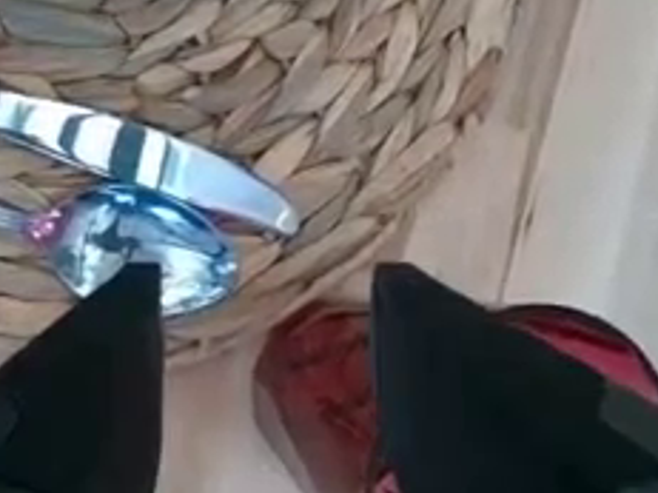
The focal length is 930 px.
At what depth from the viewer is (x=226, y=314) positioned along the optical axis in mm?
305

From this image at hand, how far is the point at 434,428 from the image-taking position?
0.090 metres

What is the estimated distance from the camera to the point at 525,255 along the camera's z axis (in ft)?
1.181

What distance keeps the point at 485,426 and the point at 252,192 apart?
0.225 m

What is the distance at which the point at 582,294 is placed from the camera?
14.58 inches

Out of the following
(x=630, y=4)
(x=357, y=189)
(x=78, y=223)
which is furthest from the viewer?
(x=630, y=4)

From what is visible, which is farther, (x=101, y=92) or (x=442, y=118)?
(x=442, y=118)

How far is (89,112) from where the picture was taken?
0.915 ft

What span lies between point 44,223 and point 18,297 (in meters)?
0.025

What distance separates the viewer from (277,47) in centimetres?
30.6

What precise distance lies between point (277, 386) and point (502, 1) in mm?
159

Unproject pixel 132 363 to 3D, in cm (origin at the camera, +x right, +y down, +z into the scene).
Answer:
(-1.7, 1.0, 7.9)

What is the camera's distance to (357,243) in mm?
323

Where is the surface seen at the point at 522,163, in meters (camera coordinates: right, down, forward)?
(0.070, -0.031, 0.357)

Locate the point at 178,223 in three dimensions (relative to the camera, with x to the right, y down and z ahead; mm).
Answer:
(-45, -7, 270)

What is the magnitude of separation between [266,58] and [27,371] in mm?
241

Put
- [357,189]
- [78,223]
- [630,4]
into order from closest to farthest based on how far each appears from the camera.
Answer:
[78,223] < [357,189] < [630,4]

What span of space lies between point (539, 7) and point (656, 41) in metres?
0.054

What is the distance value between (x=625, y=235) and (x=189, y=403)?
18.0 cm

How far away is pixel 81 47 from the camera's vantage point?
28.1 centimetres

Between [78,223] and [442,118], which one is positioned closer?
[78,223]

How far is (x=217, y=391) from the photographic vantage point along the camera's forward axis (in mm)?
315
